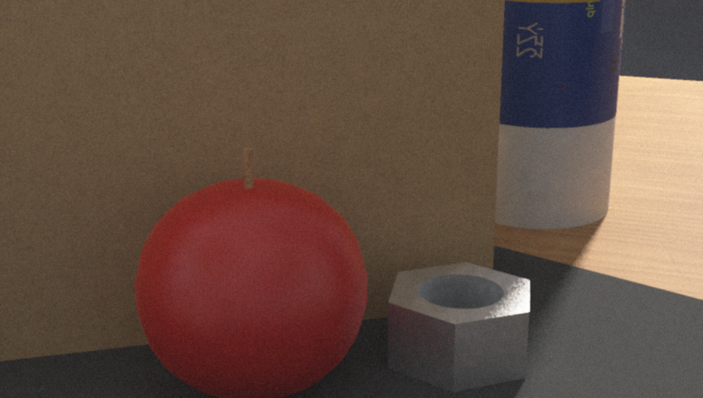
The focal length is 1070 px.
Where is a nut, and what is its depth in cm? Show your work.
Pixel: (458, 334)
Opposite edges: (388, 327), (527, 327)
Apparent span = 527 − 388 = 139 px
True span ≈ 3.8 cm
Depth = focal length × true span ÷ apparent span = 1070 × 3.8 ÷ 139 = 29.3 cm
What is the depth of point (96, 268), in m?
0.306
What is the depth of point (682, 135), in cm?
54.2
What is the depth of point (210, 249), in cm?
25.9
